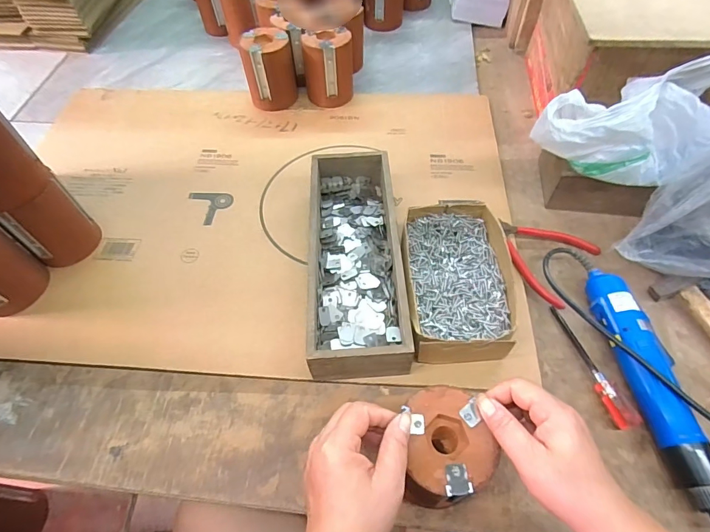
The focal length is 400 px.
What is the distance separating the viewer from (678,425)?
0.367m

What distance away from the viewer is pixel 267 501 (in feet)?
1.223

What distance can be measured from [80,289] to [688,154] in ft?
2.392

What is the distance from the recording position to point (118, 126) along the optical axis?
676 millimetres

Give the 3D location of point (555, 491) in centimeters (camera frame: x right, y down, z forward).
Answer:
(12.8, 14.4, 25.8)

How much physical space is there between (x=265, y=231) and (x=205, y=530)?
35.1 centimetres

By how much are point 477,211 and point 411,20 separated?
572 mm

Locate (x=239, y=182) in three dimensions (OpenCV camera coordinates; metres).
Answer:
(-0.169, -0.122, 0.591)

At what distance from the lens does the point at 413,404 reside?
0.323m

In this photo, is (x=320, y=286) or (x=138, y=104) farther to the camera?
(x=138, y=104)

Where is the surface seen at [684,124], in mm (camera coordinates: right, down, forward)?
(360, -155, 442)

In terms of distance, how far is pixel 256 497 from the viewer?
0.376 m

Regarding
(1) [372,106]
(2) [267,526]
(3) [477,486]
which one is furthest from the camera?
(1) [372,106]

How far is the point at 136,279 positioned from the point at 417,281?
13.52 inches

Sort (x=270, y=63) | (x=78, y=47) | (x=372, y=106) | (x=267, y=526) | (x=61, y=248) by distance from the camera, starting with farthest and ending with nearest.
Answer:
(x=78, y=47)
(x=372, y=106)
(x=270, y=63)
(x=61, y=248)
(x=267, y=526)

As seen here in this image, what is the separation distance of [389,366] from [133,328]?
30.0 cm

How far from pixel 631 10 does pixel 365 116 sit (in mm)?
369

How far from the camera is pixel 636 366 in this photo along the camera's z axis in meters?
0.405

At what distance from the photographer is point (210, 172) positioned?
0.605 metres

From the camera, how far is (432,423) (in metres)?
0.320

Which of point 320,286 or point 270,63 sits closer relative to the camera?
point 320,286

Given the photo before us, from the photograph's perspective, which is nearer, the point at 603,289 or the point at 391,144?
the point at 603,289

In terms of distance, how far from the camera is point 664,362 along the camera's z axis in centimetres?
40.2
